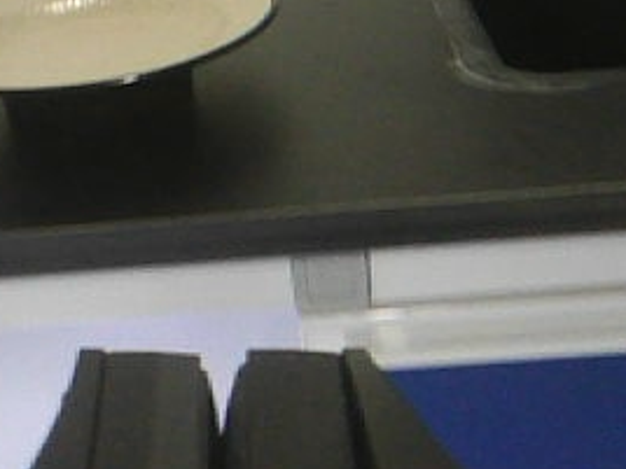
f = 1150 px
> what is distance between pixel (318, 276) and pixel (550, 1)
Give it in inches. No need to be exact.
22 inches
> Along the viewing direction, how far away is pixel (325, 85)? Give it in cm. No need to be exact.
68 centimetres
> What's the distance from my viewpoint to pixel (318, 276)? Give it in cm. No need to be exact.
58 centimetres
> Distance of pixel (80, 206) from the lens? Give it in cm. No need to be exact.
57 centimetres
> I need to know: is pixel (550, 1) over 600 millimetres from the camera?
yes
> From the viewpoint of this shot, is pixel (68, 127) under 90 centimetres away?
yes
